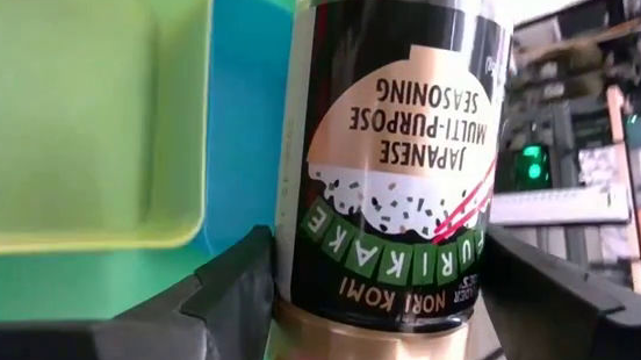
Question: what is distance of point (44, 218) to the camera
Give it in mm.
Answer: 231

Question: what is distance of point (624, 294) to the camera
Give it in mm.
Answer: 63

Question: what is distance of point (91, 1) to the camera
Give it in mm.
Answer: 264

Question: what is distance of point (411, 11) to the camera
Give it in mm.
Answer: 77

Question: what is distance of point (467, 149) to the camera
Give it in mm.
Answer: 83

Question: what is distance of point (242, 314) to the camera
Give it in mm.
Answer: 77

